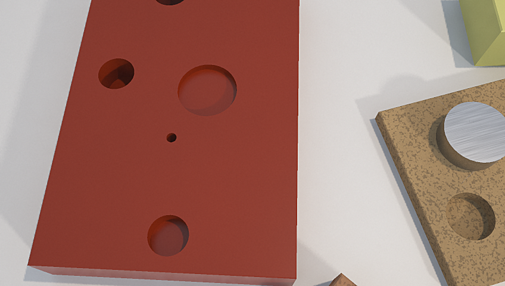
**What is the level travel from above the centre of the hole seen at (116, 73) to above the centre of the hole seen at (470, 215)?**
20.2 cm

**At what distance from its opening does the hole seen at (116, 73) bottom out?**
1.9 cm

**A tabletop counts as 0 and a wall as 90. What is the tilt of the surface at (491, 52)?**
90°

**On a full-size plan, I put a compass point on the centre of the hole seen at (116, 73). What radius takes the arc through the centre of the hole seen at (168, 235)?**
9.6 cm

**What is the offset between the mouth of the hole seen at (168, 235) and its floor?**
0.9 cm

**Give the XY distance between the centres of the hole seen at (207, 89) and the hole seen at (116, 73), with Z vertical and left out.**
5.1 cm

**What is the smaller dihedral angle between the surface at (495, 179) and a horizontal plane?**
0°

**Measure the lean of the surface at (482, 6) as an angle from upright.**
0°

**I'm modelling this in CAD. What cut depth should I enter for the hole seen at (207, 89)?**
0.5 cm

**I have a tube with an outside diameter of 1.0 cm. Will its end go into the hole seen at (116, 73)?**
Yes

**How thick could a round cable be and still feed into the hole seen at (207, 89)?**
3.2 cm

